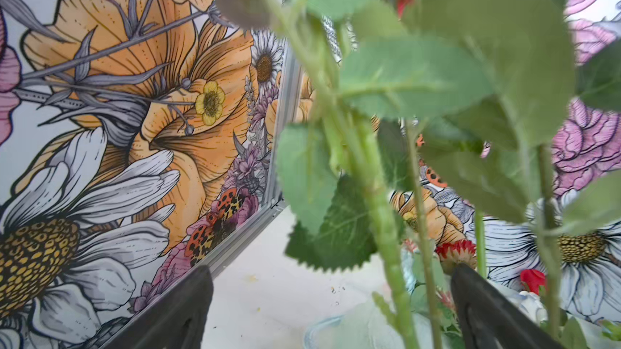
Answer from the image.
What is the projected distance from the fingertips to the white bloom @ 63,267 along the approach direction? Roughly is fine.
Around 11cm
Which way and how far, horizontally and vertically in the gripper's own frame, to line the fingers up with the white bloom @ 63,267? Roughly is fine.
28cm left and 13cm down
